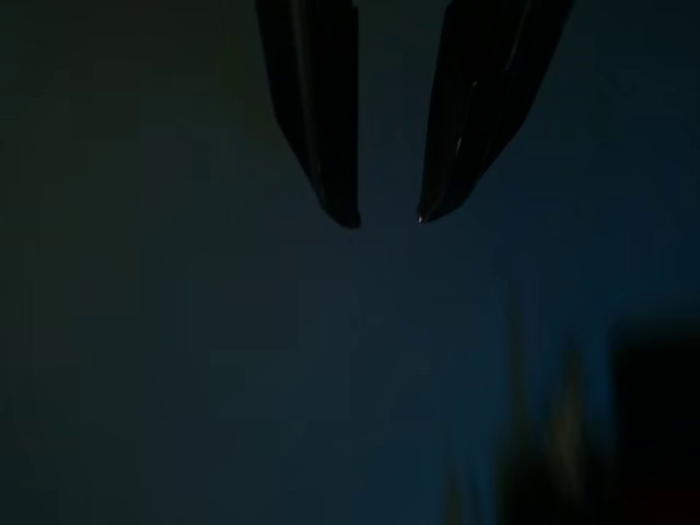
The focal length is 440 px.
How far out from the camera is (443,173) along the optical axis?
0.087 metres

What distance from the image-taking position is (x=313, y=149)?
0.248 feet

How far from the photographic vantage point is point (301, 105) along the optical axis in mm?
69

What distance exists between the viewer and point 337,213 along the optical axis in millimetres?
96
